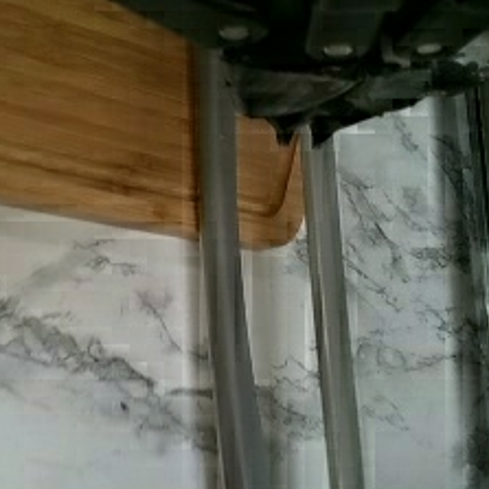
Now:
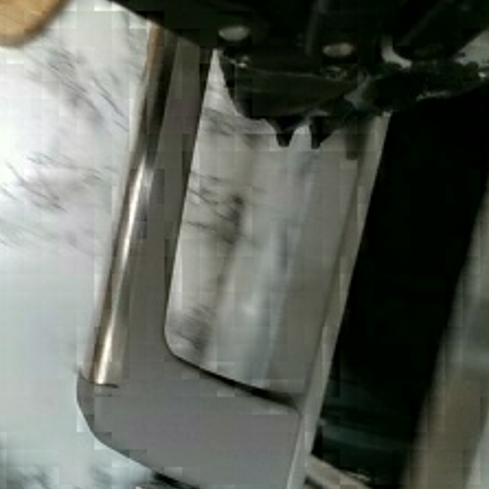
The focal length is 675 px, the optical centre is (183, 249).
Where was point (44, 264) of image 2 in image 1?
hidden
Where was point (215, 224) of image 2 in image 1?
[461, 349]
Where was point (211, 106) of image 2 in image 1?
[430, 245]
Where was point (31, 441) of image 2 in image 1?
out of view
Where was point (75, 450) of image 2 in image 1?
out of view
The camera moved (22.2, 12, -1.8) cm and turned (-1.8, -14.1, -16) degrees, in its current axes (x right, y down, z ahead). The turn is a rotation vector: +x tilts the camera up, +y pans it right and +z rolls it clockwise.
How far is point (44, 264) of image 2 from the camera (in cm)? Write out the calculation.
Match in image 1: hidden, so can't triangulate
Estimated depth ~ 36.2 cm
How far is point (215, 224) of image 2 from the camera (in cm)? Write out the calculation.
Match in image 1: (461, 349)
Lens distortion: small
Corrected for the turn = (461, 349) rotated by (1.8, 14.1, 16) degrees = (633, 448)
Disparity in x = 633 - 215 = 418 px
Pixels from centre = 633 - 183 = 450 px
Depth = (focal length * move right - pixels from centre * move ahead) / disparity = (675 * 22.2 - 450 * (-1.8)) / 418 = (14985 - (-810)) / 418 = 15795 / 418 = 37.8 cm
